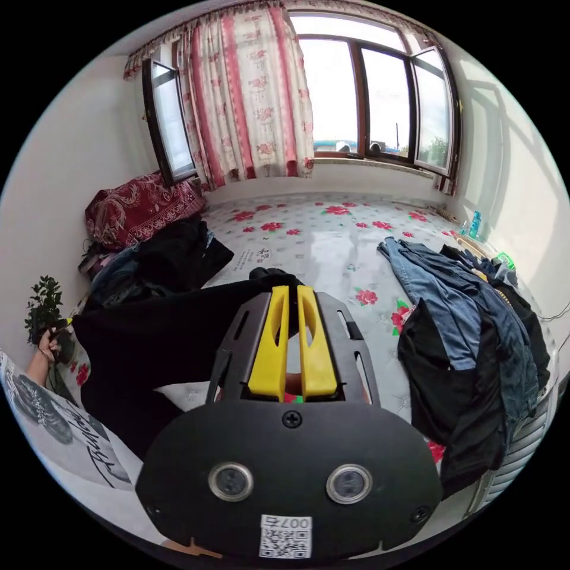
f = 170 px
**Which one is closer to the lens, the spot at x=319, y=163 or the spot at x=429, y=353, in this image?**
the spot at x=429, y=353

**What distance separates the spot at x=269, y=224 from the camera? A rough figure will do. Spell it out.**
one hundred nine centimetres

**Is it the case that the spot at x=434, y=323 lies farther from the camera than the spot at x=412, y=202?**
no

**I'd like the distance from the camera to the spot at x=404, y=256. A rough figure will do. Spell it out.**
sixty-seven centimetres

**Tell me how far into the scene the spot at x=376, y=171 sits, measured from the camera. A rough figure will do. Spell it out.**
one hundred eighteen centimetres

